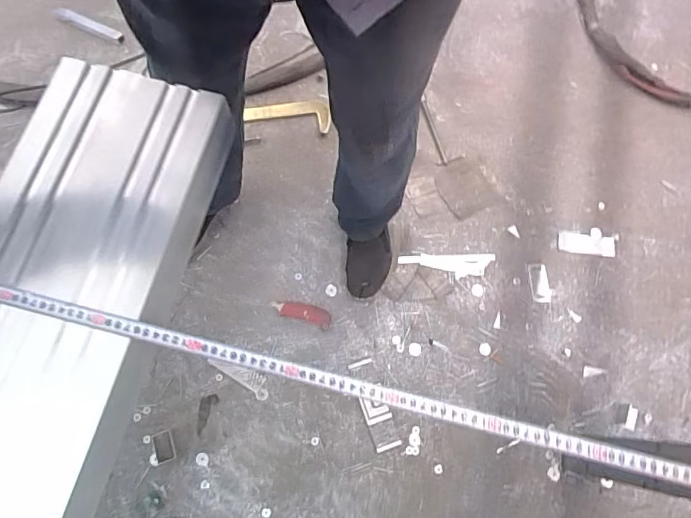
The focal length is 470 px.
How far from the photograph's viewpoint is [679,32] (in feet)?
4.677

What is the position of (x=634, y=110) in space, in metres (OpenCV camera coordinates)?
(0.819, -0.421, 1.334)

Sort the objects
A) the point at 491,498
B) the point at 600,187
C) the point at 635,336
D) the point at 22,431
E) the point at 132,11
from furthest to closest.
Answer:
the point at 600,187
the point at 635,336
the point at 491,498
the point at 132,11
the point at 22,431

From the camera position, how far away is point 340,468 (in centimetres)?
103.9

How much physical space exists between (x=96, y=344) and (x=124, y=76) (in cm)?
31.3

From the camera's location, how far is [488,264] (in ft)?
3.887

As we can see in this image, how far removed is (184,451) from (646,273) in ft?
3.904

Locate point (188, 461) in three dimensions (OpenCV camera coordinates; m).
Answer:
(-0.344, 0.445, 1.030)

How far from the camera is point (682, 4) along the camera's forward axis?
4.795ft

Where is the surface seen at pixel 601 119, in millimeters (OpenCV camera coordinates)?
(721, -392, 1327)

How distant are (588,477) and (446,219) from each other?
67.8 cm

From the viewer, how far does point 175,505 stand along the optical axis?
1.002m

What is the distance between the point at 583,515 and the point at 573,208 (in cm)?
73.6

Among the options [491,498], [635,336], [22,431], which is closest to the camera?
[22,431]

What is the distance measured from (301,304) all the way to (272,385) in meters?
0.198

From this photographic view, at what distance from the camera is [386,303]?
114.6cm

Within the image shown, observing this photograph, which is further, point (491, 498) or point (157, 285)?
point (491, 498)

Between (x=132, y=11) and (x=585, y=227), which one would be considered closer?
(x=132, y=11)

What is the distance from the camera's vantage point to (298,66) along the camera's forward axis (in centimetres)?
136.8

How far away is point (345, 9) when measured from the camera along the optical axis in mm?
483

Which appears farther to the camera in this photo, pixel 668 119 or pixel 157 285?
pixel 668 119

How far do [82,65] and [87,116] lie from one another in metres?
0.067

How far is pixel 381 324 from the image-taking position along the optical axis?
1129mm
